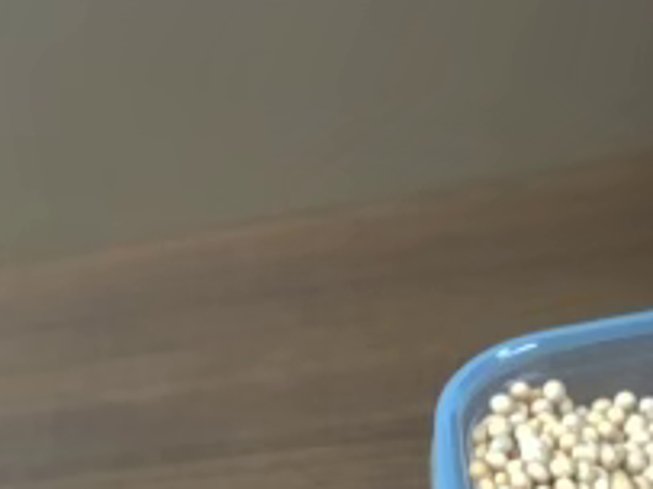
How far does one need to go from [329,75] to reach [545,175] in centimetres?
13.8

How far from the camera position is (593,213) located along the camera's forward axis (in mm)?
562

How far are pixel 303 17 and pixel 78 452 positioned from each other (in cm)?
27.1

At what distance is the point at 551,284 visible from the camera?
0.506 meters

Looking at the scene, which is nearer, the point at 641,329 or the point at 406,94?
the point at 641,329

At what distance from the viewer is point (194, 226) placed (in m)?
0.645

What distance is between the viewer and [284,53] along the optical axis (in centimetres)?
59.3

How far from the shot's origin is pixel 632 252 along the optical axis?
51.6 cm

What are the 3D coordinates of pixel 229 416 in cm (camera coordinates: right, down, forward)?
(-4.3, 7.6, 46.0)

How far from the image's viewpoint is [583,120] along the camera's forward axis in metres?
0.610

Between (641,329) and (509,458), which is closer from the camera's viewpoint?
(509,458)

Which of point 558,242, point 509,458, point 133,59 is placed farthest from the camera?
point 133,59

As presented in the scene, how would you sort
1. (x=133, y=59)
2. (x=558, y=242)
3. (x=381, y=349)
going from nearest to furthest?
(x=381, y=349), (x=558, y=242), (x=133, y=59)

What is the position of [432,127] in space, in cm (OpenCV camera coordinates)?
(6.1, -6.8, 61.3)

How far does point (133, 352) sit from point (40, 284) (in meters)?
0.125

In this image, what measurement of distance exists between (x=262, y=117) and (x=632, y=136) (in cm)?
21.3

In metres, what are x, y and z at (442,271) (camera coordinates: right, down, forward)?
(0.058, 0.014, 0.537)

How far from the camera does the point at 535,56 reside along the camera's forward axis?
59.3 centimetres

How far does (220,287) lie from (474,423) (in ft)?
0.922

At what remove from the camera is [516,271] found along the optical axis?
522mm

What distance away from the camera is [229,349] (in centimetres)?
51.3

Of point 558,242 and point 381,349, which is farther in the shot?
point 558,242

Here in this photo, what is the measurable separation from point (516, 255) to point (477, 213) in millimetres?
58
